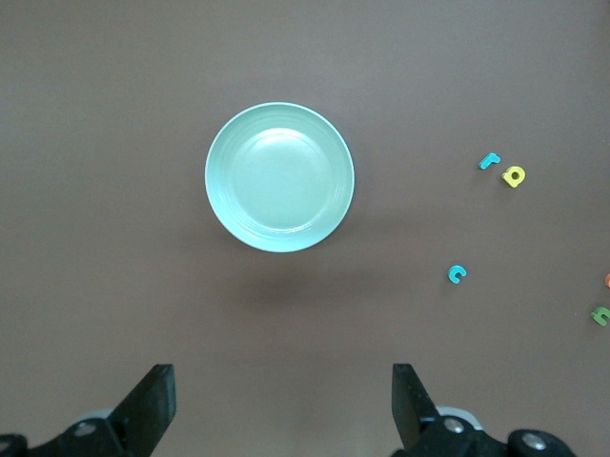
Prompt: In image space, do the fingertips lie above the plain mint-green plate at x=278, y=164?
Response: no

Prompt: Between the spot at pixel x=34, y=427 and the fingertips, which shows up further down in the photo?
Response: the spot at pixel x=34, y=427

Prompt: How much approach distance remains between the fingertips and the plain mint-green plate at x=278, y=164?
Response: approx. 13.8 inches

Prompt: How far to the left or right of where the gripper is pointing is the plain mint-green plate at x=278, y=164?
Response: left: 1.2 inches

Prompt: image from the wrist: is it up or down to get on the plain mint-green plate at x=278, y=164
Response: up

